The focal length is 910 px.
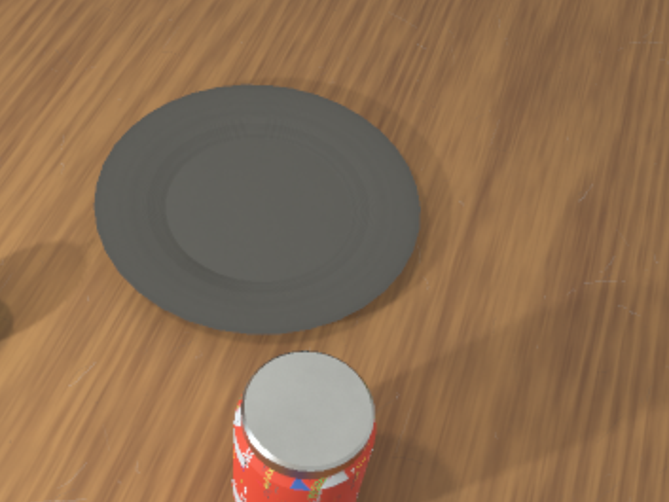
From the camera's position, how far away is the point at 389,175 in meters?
0.749

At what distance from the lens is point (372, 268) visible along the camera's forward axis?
69.0 cm

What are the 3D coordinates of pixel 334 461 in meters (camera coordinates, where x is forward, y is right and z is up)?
(0.482, 0.000, -0.112)

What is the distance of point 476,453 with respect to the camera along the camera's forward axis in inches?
24.36

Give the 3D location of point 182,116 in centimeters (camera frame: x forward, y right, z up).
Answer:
(76.6, -12.8, 11.3)

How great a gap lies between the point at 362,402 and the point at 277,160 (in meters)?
0.306

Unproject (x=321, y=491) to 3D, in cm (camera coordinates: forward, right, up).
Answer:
(49.6, -0.7, -13.2)

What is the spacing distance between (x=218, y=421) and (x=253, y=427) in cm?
13.0

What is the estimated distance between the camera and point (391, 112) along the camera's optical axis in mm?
812

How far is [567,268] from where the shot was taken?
72.5 centimetres

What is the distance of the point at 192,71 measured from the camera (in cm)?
81.9

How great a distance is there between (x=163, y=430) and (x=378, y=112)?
1.160 feet

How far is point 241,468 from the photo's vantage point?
1.697 feet

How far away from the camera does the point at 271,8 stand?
88.3cm

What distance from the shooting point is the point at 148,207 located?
0.709 m
